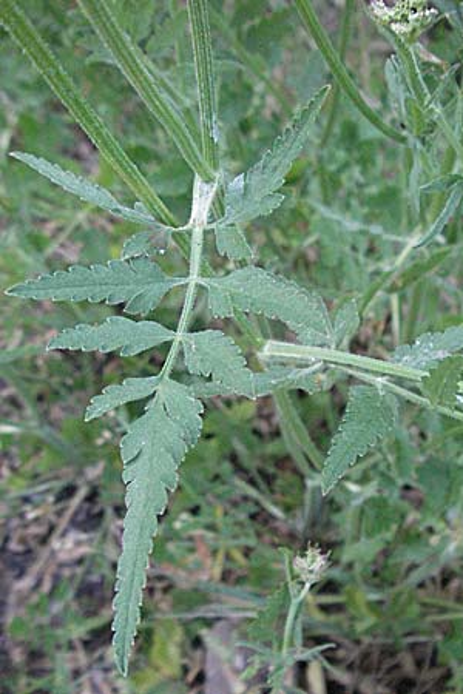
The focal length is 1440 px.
Query: Say the depth of the branching stem at [338, 360]. Answer in a sentence.
Result: Judging by eye, the branching stem at [338, 360] is 36.9 cm from the camera.
Query: In this picture, how far from the camera is the point at [238, 212]? Answer in a sentence.
Result: In this image, the depth of the point at [238, 212] is roughly 36.4 cm.
Query: What's the camera depth reading for the point at [141, 446]? Answer in a sentence.
Result: In this image, the depth of the point at [141, 446] is roughly 33.5 cm.
